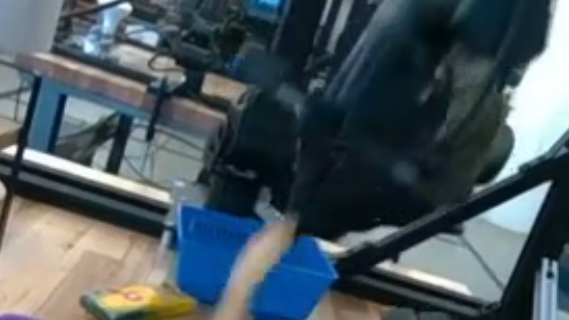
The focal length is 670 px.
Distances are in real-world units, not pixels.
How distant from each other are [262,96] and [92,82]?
39.26 inches

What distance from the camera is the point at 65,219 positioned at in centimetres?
70.2

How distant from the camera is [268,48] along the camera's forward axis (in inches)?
27.37

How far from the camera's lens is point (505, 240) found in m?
0.866

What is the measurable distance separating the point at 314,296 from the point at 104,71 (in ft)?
3.874

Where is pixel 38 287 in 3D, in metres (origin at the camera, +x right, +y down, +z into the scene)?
(-0.194, 0.103, 0.547)

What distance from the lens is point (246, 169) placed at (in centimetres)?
73.3

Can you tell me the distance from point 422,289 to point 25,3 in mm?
506

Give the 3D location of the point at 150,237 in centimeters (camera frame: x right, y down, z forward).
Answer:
(-14.0, 8.3, 72.3)

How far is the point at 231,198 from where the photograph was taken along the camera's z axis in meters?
0.736

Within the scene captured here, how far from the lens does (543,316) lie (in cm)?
69.4

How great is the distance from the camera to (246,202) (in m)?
0.739

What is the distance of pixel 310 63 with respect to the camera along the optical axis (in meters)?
0.682

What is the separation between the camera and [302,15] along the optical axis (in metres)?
0.676

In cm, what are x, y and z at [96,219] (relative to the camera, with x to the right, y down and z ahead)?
(-19.7, 6.4, 73.1)
